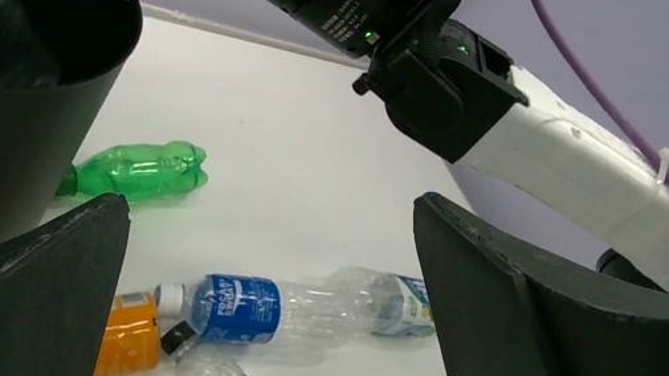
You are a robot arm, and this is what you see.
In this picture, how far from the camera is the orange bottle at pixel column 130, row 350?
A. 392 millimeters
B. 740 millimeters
A
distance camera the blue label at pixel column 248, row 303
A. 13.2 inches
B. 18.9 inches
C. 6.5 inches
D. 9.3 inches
B
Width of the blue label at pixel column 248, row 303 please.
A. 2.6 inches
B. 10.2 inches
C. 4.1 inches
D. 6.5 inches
A
